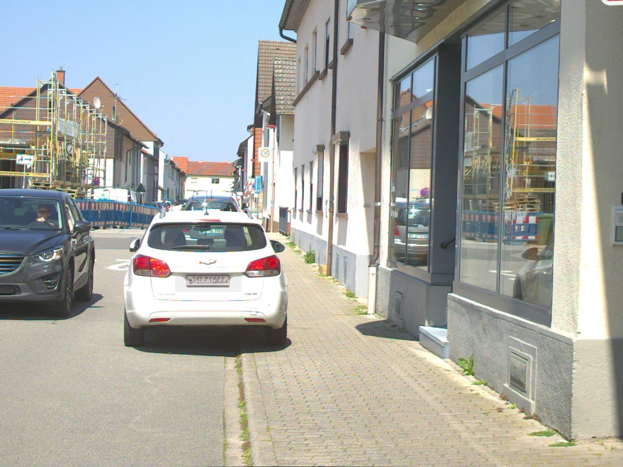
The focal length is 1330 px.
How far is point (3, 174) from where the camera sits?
211ft

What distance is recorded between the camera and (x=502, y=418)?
9479mm

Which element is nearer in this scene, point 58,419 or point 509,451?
point 509,451

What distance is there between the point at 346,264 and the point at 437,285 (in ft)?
39.0

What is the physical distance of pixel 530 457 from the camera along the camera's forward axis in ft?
26.6

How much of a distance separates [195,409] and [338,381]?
1.76 metres

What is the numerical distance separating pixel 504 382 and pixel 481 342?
1067 millimetres

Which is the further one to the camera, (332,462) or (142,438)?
(142,438)

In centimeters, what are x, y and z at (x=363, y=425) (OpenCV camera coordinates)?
(36, 134, 935)

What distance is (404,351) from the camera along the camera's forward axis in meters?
14.0

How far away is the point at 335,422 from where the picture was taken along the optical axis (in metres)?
9.64

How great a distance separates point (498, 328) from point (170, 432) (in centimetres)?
312

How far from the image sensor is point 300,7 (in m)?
38.9

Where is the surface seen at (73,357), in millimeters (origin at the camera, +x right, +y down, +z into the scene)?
(-2365, 1224, 13249)

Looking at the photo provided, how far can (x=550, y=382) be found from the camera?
365 inches

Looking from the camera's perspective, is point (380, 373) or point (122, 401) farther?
point (380, 373)

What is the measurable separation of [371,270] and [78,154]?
42.9m

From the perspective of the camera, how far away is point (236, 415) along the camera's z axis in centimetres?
1011

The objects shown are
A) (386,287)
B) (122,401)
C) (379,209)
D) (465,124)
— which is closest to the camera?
(122,401)

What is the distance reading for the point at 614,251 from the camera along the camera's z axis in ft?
27.5

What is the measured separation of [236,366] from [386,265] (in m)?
6.36

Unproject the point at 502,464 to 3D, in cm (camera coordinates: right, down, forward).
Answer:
(113, 136, 792)

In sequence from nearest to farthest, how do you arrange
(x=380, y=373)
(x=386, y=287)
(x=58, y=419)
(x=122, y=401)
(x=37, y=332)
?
1. (x=58, y=419)
2. (x=122, y=401)
3. (x=380, y=373)
4. (x=37, y=332)
5. (x=386, y=287)
